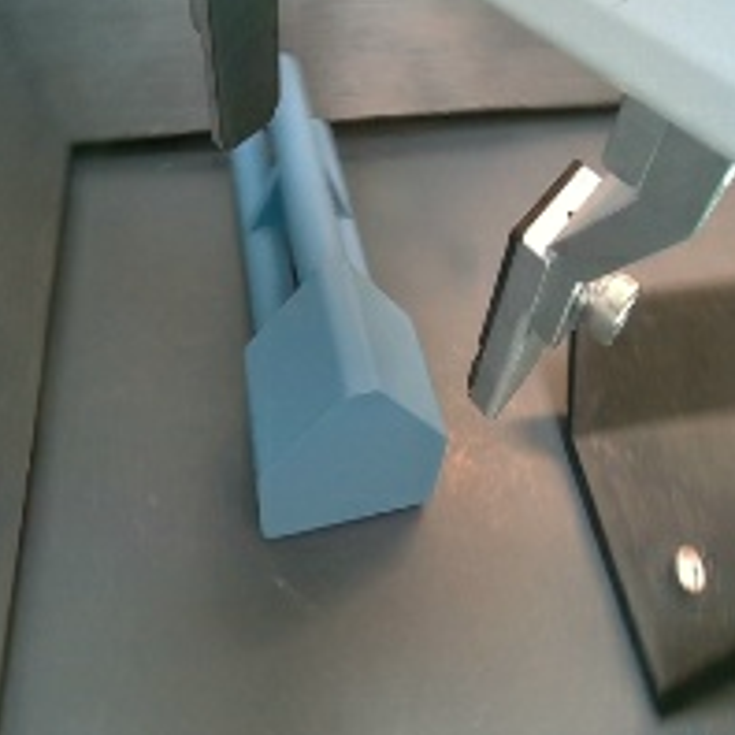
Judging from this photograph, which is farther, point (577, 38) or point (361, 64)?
point (361, 64)

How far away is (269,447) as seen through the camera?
0.594 ft

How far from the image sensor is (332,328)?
0.177m

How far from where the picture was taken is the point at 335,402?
0.167 m

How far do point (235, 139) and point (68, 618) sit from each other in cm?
13.0

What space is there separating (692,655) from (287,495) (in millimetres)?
140

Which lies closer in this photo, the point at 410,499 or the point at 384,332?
the point at 384,332

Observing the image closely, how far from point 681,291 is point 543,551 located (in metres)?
0.092

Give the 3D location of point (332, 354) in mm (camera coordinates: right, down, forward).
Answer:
(-11, -3, 174)

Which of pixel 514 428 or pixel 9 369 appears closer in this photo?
pixel 9 369

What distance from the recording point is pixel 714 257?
0.298m

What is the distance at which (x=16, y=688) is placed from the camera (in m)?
0.175

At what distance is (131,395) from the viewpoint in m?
0.225

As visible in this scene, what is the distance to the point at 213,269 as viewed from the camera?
10.16 inches

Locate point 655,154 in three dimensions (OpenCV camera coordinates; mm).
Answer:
(43, -24, 91)

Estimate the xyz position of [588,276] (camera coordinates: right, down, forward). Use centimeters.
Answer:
(3.8, -1.2, 10.4)

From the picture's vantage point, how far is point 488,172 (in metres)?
0.307

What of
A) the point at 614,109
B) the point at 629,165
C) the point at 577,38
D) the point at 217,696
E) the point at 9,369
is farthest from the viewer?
the point at 614,109

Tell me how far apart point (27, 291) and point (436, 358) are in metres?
0.169

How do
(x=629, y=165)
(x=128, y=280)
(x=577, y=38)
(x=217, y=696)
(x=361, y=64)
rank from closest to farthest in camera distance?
(x=577, y=38)
(x=629, y=165)
(x=217, y=696)
(x=128, y=280)
(x=361, y=64)

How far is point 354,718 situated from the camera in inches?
7.31

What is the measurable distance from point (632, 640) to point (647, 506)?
0.038 meters

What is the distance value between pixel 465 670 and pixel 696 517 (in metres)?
0.099
